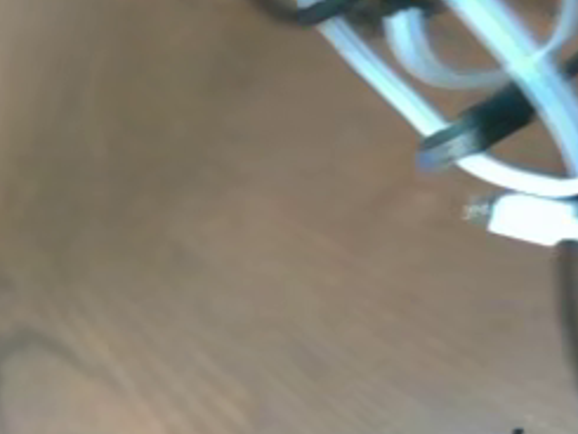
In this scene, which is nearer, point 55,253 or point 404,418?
point 404,418

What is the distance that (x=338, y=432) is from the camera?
240 mm

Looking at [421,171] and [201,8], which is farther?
[201,8]

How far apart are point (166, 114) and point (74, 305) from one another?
0.340 ft

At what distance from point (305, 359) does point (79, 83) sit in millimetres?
253

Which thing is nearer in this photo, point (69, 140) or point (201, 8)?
point (201, 8)

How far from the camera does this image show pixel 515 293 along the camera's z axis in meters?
0.22

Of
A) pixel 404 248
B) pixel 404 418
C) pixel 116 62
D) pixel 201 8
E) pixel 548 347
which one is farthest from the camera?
pixel 116 62

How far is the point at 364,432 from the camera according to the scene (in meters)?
0.23

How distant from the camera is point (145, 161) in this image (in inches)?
14.44

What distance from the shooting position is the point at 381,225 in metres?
0.26

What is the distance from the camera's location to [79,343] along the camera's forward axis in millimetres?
357

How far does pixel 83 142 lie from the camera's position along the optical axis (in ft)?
1.36

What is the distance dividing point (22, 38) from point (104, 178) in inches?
7.38

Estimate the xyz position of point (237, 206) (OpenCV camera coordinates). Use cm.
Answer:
(-2.1, -0.4, 30.9)

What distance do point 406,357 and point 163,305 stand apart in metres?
0.13

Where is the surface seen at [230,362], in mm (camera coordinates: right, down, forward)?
(-22, 55, 284)

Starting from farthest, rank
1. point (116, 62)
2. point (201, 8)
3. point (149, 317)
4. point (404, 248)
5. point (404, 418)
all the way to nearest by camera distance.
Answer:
1. point (116, 62)
2. point (201, 8)
3. point (149, 317)
4. point (404, 248)
5. point (404, 418)

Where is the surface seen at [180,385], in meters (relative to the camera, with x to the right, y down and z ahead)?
(-0.043, 0.067, 0.299)

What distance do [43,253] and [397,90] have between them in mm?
227

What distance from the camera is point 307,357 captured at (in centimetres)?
25.9

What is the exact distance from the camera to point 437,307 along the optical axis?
0.759ft

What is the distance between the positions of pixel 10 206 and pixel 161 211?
0.15 meters
